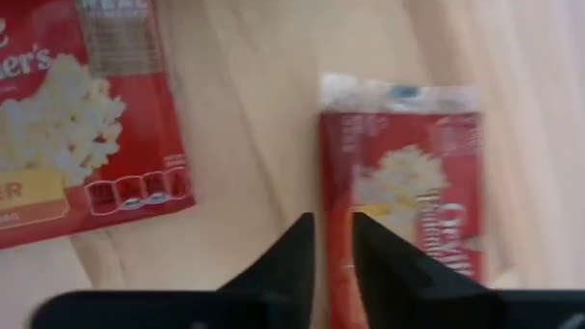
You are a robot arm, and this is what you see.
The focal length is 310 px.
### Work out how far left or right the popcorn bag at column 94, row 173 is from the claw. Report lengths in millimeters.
102 mm to the left

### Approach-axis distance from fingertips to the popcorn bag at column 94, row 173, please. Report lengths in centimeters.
2.9 cm

